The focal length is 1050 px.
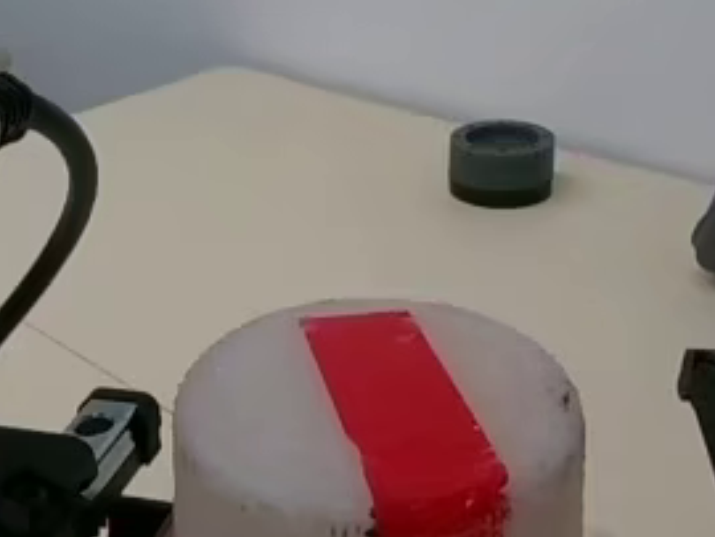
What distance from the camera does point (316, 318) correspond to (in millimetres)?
96

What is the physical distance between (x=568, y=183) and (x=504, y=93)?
0.095 m

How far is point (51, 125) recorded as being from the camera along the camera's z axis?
17.3 centimetres

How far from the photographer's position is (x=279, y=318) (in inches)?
3.84

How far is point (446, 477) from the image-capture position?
7.8 centimetres

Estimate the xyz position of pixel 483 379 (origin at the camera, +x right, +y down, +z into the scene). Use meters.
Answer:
(0.010, 0.009, 0.089)

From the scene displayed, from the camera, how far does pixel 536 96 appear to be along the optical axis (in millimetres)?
679

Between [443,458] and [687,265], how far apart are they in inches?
19.09

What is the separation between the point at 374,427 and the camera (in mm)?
82

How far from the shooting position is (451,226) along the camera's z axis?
0.582m

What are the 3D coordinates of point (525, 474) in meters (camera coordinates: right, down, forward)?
(0.013, 0.016, 0.081)

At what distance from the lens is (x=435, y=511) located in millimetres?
76

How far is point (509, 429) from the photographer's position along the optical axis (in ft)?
0.276

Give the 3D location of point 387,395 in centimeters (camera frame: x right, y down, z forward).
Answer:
(0.2, 1.0, 8.5)
